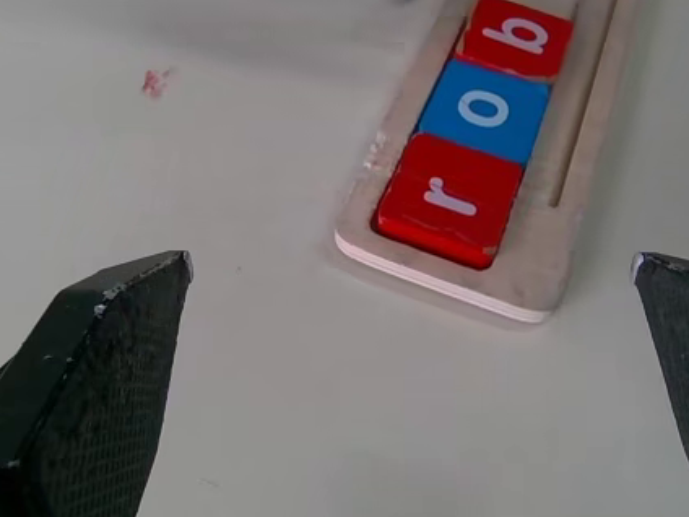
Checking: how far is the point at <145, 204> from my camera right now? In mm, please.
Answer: 166
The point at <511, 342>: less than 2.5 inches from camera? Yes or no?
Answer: no
